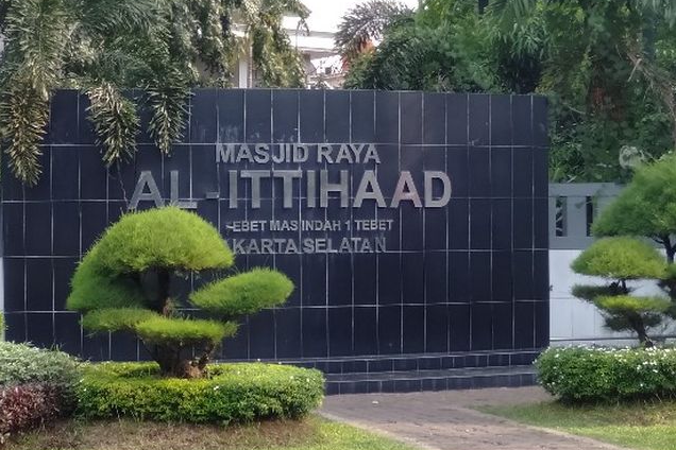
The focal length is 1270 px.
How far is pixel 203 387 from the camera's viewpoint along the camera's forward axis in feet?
31.2

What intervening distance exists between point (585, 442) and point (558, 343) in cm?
521

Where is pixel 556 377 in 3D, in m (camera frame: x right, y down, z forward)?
(1.95, 1.37, 11.48)

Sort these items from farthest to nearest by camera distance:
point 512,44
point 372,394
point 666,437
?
point 512,44 > point 372,394 > point 666,437

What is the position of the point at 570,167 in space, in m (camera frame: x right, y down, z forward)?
(3.53, -0.88, 19.72)

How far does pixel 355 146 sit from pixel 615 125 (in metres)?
6.97

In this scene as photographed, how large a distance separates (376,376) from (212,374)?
3.44 meters

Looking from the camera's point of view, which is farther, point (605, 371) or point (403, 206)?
point (403, 206)

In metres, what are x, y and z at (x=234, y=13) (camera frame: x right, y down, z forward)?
(-1.73, -3.52, 21.26)

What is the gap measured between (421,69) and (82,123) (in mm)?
7405

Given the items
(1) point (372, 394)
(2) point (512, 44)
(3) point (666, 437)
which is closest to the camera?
(3) point (666, 437)

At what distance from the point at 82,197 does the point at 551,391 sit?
502cm

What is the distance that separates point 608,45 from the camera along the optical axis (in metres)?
18.5

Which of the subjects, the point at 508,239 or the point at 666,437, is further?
the point at 508,239

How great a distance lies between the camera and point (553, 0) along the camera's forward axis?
57.1 feet

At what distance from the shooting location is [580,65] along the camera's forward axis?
19118mm

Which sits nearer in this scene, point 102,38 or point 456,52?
point 102,38

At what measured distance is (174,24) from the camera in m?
19.6

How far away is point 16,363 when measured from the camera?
970 cm

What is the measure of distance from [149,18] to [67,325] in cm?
398

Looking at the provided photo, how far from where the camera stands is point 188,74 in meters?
17.7

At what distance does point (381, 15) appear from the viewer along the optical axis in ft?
70.3

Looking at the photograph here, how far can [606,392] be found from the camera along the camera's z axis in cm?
1122
